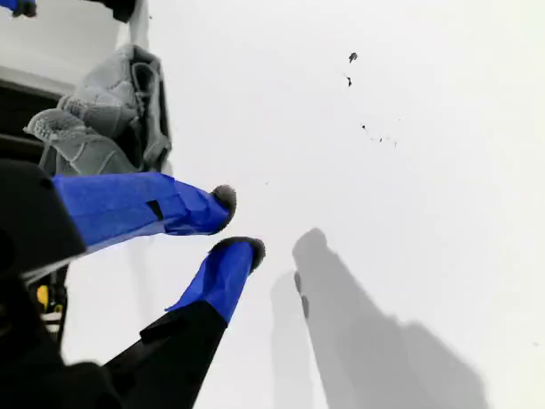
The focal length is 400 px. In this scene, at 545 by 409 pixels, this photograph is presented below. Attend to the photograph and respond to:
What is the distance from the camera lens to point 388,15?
0.13 meters

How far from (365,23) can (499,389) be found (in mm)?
121

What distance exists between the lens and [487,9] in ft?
0.34

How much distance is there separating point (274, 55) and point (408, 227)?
0.12 meters

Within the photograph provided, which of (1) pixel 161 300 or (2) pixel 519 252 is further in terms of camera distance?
(1) pixel 161 300

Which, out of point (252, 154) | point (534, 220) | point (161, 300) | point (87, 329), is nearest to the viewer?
point (534, 220)

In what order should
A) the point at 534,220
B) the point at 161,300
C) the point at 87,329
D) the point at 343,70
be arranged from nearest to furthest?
the point at 534,220
the point at 343,70
the point at 161,300
the point at 87,329

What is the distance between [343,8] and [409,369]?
0.13 m

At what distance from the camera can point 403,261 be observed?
0.12 m

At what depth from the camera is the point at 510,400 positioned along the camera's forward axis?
0.09m

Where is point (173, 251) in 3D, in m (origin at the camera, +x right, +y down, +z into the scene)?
(-0.070, 0.033, 0.285)

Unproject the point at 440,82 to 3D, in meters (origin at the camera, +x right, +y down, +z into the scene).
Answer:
(0.047, -0.034, 0.113)

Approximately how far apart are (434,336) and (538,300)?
28 mm

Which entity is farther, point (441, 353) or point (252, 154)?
point (252, 154)

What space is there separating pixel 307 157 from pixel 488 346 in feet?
0.31

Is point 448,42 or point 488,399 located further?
point 448,42

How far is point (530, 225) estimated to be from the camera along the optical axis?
0.289 feet

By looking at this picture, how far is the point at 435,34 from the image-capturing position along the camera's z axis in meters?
0.12

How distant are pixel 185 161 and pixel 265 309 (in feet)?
0.50

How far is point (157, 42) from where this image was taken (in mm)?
414

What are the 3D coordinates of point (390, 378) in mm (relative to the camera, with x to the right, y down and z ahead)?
(33, 49, 114)

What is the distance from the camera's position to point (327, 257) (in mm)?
144

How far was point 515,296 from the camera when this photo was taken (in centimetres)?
8.9
